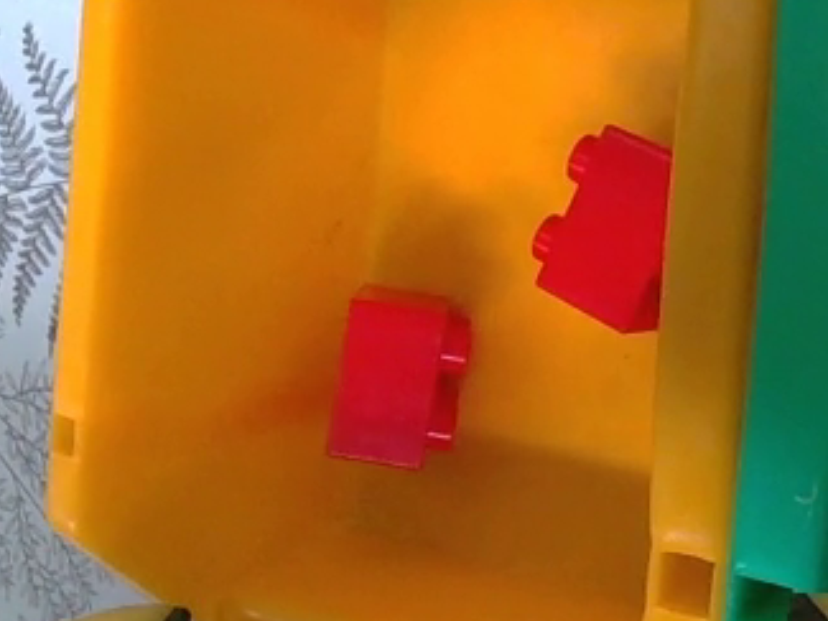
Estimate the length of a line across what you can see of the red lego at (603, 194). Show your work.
Physical span ≈ 3.3 cm
Edges: (593, 314), (609, 126)
Apparent span = sqrt((609 - 593)^2 + (314 - 126)^2) = 189 px
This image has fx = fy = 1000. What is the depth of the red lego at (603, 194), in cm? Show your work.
Distance = focal length * physical span / apparent span = 1000 * 3.3 / 189 = 17.5 cm
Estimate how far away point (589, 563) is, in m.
0.205
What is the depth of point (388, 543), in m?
0.225
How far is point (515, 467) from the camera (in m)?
0.215
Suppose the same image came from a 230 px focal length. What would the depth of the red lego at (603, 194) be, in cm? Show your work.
Distance = focal length * physical span / apparent span = 230 * 3.3 / 189 = 4.0 cm
